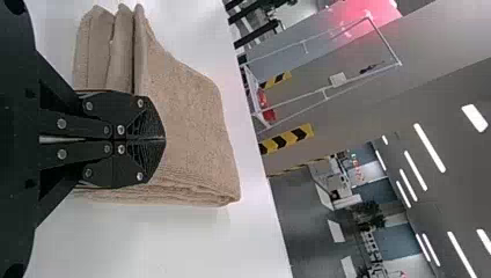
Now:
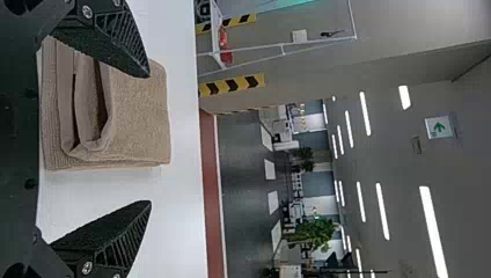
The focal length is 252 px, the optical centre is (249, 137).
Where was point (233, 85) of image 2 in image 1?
[281, 141]
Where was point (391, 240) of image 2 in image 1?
out of view
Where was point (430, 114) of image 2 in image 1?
out of view
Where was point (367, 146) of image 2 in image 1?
[446, 185]
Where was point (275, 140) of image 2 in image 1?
[333, 198]
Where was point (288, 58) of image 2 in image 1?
[332, 102]
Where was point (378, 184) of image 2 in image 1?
[480, 231]
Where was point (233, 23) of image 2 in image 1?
[269, 85]
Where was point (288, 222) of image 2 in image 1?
out of view
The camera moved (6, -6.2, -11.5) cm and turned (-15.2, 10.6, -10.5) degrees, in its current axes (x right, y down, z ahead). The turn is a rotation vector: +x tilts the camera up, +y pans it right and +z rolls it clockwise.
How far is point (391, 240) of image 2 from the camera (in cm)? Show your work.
In image 1: out of view, so can't triangulate
Depth ≈ 543.2 cm
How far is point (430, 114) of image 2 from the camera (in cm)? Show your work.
In image 1: out of view, so can't triangulate
Depth ≈ 318.2 cm
